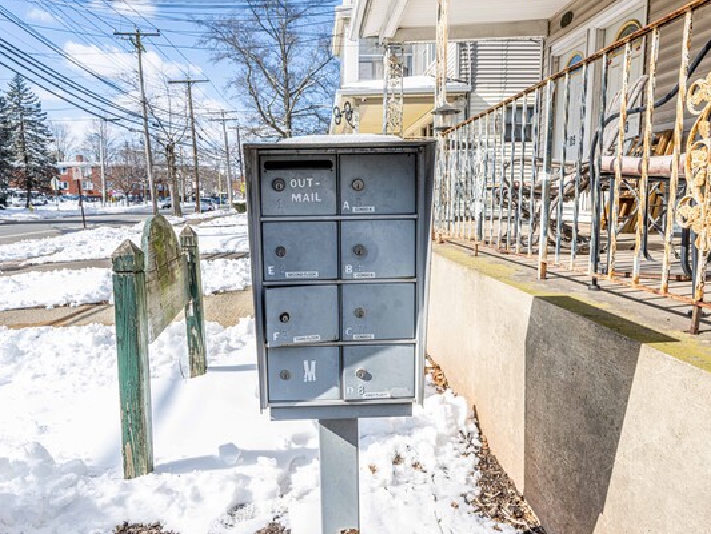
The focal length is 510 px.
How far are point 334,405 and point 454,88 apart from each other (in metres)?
11.9

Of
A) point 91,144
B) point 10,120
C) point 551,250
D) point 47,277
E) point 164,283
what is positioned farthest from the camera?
point 91,144

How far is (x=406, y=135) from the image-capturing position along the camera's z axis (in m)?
16.0

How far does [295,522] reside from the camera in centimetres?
196

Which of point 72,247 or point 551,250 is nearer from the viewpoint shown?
point 551,250

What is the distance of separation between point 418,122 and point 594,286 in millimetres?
13209

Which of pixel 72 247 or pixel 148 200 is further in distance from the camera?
pixel 148 200

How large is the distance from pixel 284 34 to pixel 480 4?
18.9 m

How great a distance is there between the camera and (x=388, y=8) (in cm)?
681

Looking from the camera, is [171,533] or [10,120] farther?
[10,120]

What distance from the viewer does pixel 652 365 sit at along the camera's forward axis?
1.34 m

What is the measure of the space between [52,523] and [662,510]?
207cm

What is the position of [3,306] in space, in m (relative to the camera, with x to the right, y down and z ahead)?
(-3.68, 0.41, 5.14)

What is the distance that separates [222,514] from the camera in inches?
79.1

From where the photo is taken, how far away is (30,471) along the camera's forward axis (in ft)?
6.94

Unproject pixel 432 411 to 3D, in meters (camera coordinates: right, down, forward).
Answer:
(0.42, 0.79, 2.77)

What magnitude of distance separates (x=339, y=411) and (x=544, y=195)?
57.4 inches

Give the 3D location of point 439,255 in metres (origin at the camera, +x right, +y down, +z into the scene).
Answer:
(0.60, -0.08, 3.63)

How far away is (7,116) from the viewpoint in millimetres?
35562

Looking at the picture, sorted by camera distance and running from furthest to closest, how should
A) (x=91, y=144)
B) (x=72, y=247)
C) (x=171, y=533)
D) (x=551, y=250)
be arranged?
(x=91, y=144) → (x=72, y=247) → (x=551, y=250) → (x=171, y=533)

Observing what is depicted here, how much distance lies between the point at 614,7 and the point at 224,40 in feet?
69.5

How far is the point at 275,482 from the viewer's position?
7.18ft

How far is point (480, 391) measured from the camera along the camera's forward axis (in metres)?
2.60
